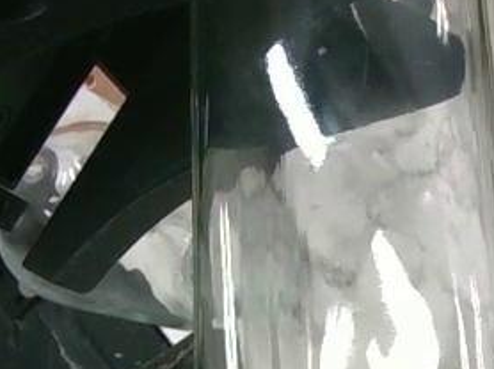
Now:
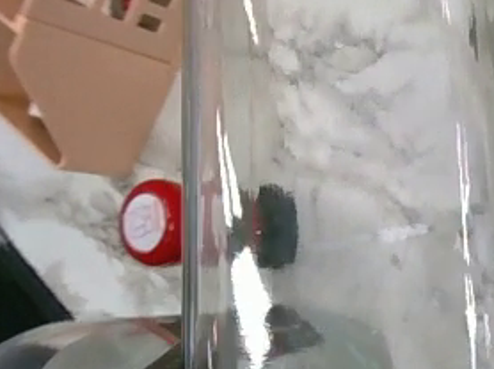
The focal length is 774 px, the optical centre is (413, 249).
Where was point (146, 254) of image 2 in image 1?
hidden
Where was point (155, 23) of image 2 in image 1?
hidden
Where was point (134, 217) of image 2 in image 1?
hidden
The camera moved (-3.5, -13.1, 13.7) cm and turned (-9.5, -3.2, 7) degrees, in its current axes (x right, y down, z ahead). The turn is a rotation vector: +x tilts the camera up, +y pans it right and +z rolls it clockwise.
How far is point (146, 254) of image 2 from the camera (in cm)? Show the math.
Same point in image 1: hidden, so can't triangulate
Depth by eye ≈ 30.3 cm
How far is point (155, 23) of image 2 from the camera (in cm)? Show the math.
Same point in image 1: hidden, so can't triangulate
Depth by eye ≈ 37.9 cm
